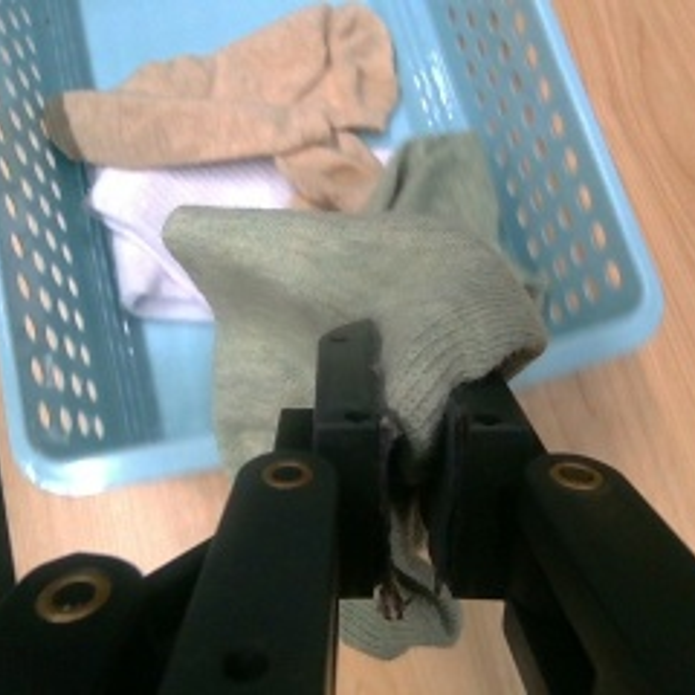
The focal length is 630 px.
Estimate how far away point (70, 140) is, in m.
0.27
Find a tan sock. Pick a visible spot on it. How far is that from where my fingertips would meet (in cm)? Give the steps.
Where the fingertips would meet: pixel (381, 383), depth ≈ 11.2 cm
Tan sock: pixel (296, 85), depth ≈ 29.6 cm
Ahead = object depth - fingertip depth = 29.6 - 11.2 = 18.4 cm
Right of the fingertips ≈ -2.5 cm
Down from the fingertips ≈ -13.0 cm
Total distance = √(ahead² + right² + down²) = √(18.4² + (-2.5)² + (-13.0)²) = 22.7 cm
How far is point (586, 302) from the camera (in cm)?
23.9
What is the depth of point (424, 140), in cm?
24.9
